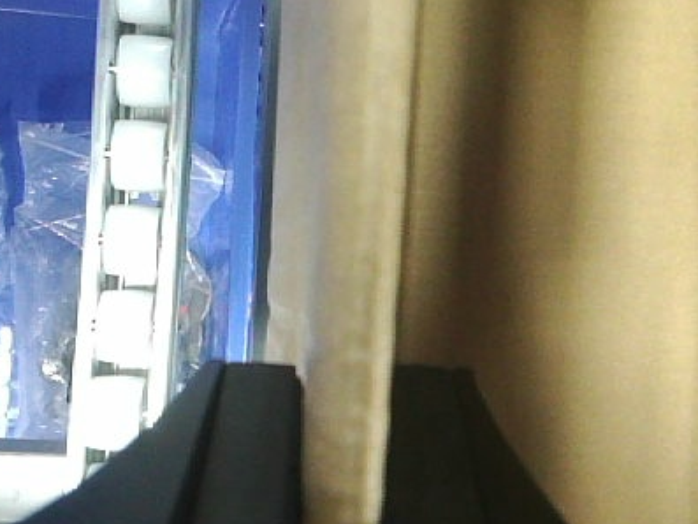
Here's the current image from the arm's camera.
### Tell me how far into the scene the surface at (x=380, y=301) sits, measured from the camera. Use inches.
Roughly 3.6 inches from the viewpoint.

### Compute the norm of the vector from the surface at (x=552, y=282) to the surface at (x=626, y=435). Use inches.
Around 2.5 inches.

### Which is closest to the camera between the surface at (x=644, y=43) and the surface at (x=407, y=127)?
Closer: the surface at (x=407, y=127)

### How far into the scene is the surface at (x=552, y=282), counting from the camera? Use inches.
Depth: 12.9 inches.

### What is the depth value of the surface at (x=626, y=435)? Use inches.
13.1 inches, roughly.

